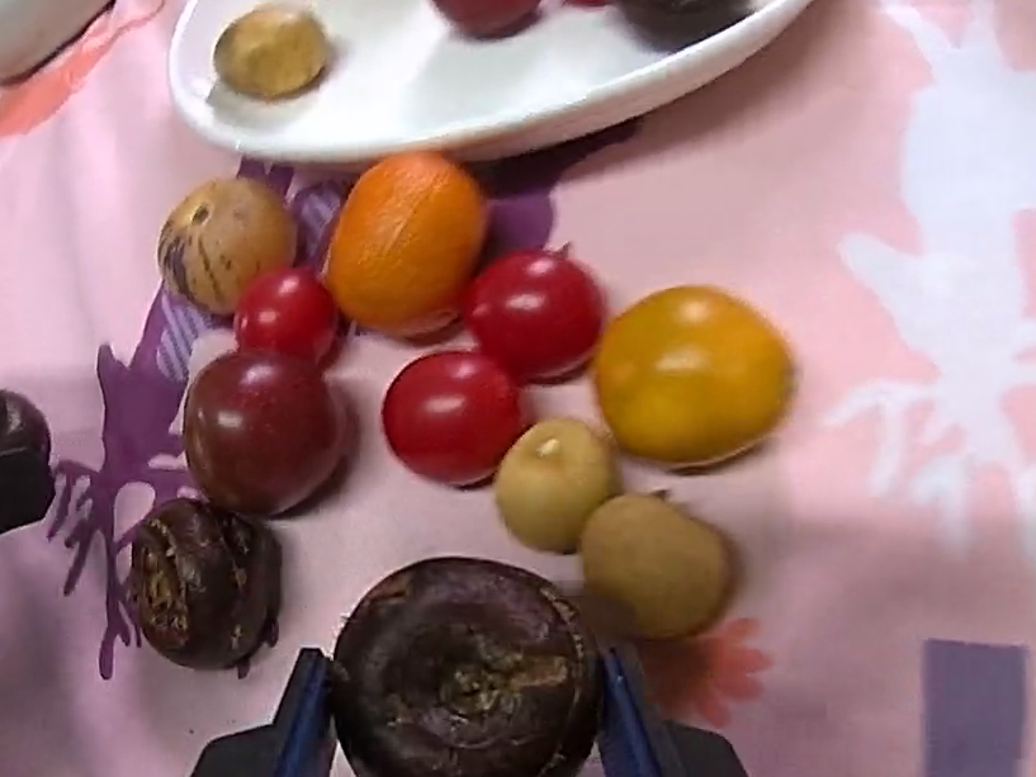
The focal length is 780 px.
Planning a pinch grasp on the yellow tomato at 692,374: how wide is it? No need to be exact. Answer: 39 millimetres
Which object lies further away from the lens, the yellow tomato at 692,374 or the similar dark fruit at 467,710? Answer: The yellow tomato
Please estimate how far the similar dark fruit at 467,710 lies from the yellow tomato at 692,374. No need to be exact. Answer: 76 millimetres
